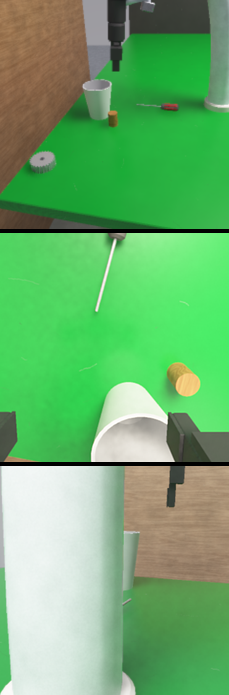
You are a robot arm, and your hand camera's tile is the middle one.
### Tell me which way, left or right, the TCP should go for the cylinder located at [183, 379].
Right

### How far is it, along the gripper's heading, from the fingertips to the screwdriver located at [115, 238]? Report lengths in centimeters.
About 12.4 centimetres

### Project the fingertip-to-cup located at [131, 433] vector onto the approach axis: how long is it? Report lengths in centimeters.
About 12.9 centimetres

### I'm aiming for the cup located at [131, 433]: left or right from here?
Right

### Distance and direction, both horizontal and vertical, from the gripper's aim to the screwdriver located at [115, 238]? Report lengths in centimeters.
1.8 centimetres to the right, 14.4 centimetres up

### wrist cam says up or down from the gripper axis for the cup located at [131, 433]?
Down

